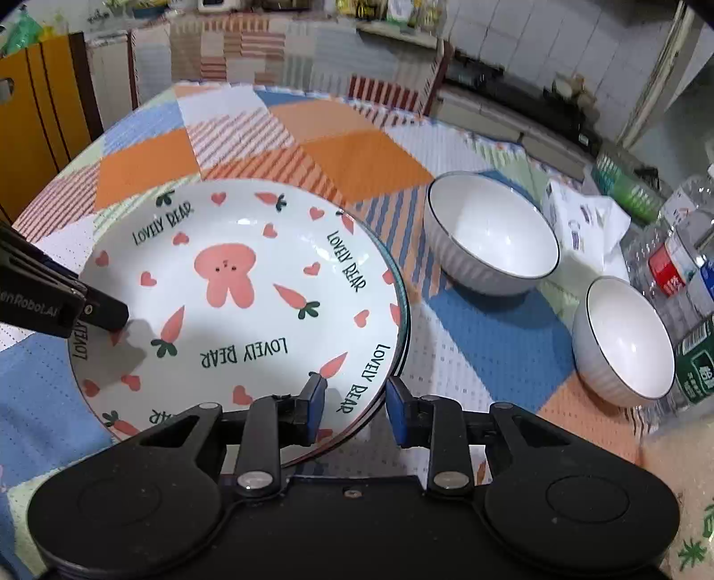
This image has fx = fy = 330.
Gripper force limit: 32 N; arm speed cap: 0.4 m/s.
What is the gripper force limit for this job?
32 N
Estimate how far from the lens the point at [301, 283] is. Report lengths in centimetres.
21.6
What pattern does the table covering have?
A multicoloured patchwork of patterned squares
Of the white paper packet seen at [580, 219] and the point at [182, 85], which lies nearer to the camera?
white paper packet seen at [580, 219]
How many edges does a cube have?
12 edges
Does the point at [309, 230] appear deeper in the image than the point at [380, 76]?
No
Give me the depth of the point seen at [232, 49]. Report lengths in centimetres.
89.7
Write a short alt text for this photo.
Black robot grippers reach toward a printed plate on a patchwork-covered table, with bowls and bottles nearby in a kitchen.
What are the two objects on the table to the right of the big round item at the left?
They are two white bowls with dark rims.
